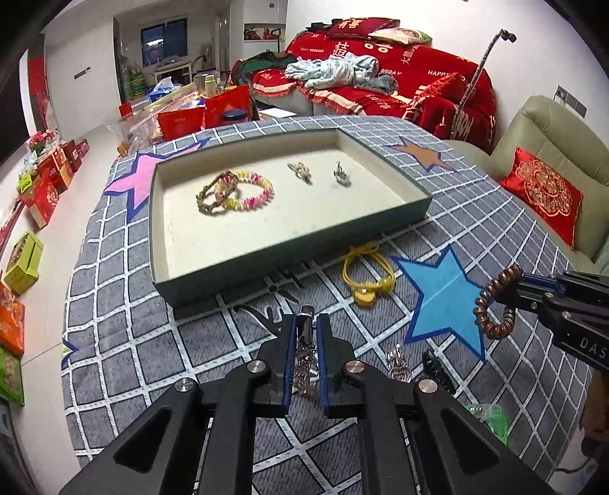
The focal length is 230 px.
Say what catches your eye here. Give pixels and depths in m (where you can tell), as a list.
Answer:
- silver heart pendant (398, 364): 0.153 m
- yellow cord bracelet (365, 274)
- silver star hair clip (305, 337): 0.124 m
- red cushion (541, 194)
- green bangle (491, 417)
- grey-green tray (289, 251): 0.184 m

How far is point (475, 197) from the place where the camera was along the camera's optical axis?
323 millimetres

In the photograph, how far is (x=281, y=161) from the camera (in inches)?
12.40

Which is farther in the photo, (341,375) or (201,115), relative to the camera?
(201,115)

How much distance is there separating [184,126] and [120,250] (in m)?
0.59

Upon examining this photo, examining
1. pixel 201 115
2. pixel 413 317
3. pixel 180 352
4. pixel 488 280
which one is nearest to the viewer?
pixel 180 352

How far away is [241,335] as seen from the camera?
160 mm

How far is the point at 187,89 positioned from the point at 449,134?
1.15m

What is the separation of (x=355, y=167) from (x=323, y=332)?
28.9 cm

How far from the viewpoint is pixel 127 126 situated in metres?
0.56

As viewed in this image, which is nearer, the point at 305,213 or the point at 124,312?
the point at 124,312

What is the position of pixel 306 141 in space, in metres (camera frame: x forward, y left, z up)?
(0.336, 0.001, 0.187)

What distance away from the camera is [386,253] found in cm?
22.2

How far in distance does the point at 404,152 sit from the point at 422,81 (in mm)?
1436

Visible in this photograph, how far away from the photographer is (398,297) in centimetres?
19.0

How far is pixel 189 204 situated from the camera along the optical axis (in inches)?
9.66

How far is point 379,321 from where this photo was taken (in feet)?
0.58

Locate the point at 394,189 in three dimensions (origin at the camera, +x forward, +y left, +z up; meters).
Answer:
(0.289, -0.117, 0.096)
